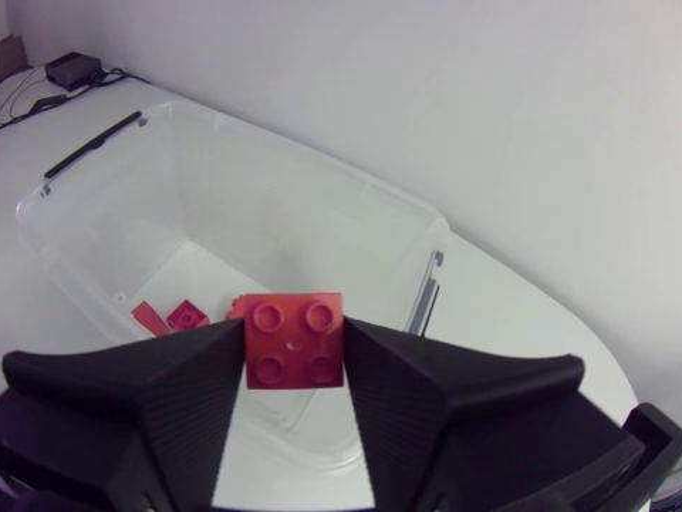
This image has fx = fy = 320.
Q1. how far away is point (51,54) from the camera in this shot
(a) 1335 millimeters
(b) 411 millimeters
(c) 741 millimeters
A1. c

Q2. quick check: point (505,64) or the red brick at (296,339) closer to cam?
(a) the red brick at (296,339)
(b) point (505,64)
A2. a

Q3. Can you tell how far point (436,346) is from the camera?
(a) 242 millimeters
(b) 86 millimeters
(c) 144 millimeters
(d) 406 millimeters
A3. b

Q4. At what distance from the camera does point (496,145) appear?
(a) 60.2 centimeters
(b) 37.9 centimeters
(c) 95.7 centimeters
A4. b

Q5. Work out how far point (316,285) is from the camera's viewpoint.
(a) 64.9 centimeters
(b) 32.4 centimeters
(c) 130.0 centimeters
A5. b

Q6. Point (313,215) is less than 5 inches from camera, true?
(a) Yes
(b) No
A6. b

